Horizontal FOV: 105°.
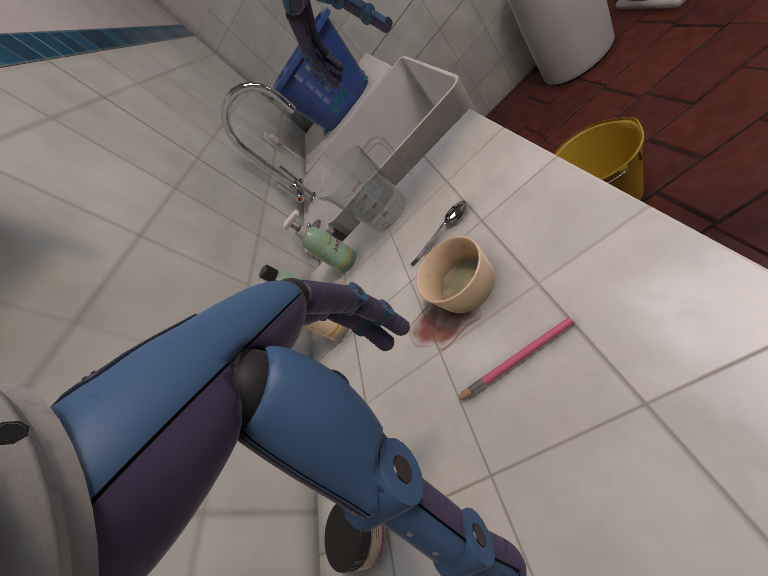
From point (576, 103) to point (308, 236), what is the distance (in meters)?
1.689

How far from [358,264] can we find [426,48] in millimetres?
1735

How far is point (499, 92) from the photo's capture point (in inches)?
77.11

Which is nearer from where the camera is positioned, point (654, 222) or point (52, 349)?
point (654, 222)

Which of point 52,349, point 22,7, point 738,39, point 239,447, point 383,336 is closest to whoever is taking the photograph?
point 383,336

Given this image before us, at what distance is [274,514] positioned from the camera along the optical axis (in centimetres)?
39.3

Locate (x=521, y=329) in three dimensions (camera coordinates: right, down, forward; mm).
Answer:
(157, 47, 338)

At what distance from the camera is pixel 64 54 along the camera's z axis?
67.8cm

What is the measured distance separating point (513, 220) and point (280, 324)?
0.395 meters

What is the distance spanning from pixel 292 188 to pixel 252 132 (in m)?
0.432

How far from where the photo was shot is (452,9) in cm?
163.2

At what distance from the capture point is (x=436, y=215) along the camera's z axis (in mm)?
543

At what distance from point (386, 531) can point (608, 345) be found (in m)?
0.317

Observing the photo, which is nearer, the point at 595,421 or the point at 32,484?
the point at 32,484

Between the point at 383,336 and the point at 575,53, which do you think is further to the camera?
the point at 575,53

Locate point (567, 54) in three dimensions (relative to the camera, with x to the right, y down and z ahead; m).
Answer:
(0.930, -1.184, 1.502)

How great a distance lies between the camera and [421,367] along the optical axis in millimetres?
415

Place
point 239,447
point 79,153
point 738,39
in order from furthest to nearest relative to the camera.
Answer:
1. point 738,39
2. point 79,153
3. point 239,447

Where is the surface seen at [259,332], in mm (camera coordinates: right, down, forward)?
(-38, 14, 91)

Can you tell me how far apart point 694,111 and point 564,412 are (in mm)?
1513

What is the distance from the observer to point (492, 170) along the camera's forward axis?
1.608 feet

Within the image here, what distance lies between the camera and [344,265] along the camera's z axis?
0.671 metres

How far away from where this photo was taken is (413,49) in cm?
171.4
